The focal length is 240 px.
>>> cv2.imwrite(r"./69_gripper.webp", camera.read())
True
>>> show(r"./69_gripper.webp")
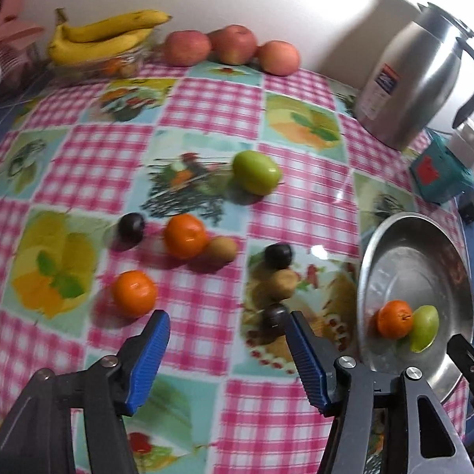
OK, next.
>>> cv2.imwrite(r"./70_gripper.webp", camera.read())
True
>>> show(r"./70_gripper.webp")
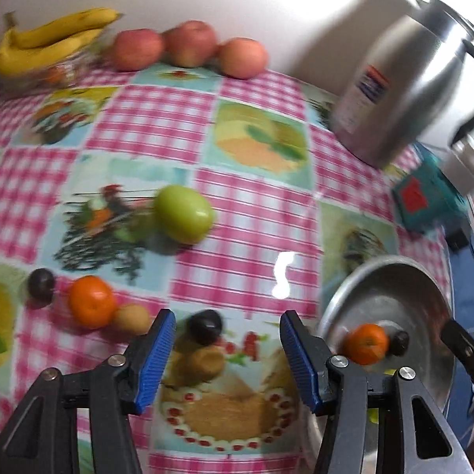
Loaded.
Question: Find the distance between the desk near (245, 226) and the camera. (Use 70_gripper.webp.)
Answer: about 20.1 cm

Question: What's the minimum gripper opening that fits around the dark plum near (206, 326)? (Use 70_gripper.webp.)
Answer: about 2.5 cm

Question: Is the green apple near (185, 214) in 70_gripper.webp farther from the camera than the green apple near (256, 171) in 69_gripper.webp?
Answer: no

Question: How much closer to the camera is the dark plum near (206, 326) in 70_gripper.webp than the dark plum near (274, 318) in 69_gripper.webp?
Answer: 2.9 cm

